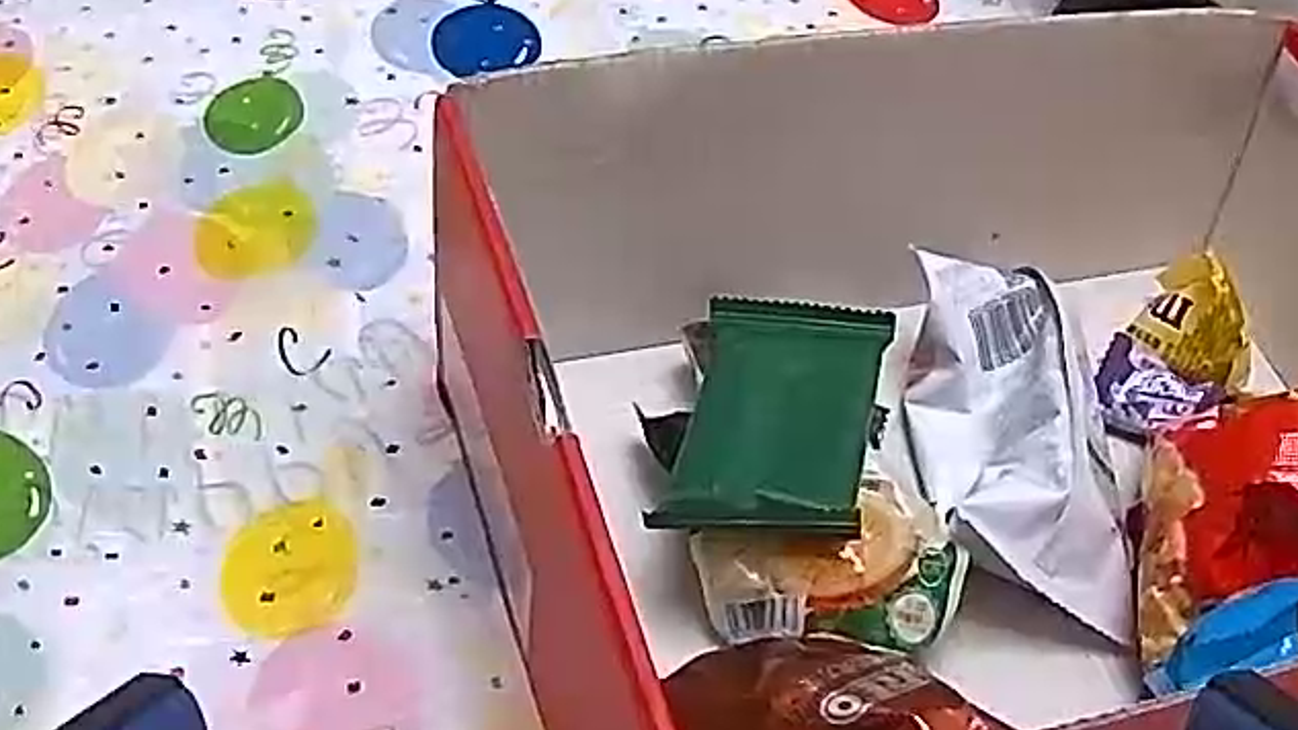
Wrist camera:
Query: Supposing the image were spun a quarter turn four times, would the green wrapper lie to the left or right of the silver packet at pixel (1003, 433)?
[a] right
[b] left
Result: [b]
Query: To shift a digital zoom from framing the silver packet at pixel (1003, 433) to framing the green wrapper, which horizontal direction must the view pan in the image, right or left?
[a] right
[b] left
Result: [b]
